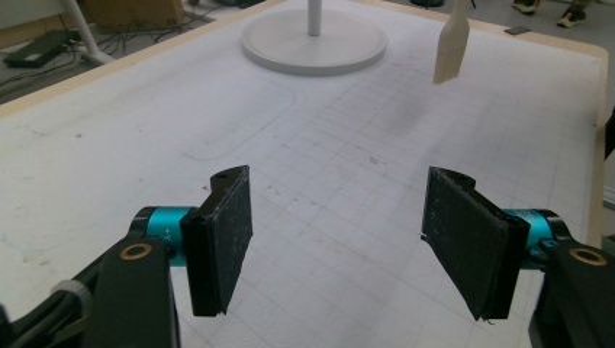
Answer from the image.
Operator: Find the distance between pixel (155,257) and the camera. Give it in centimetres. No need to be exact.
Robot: 6 cm
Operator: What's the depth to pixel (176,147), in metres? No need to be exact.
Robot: 0.29 m
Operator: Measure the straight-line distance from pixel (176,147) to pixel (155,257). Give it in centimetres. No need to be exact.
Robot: 25 cm
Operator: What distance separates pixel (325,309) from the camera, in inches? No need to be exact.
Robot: 7 in
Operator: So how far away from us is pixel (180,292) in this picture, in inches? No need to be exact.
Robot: 8 in
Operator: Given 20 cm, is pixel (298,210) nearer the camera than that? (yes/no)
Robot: no
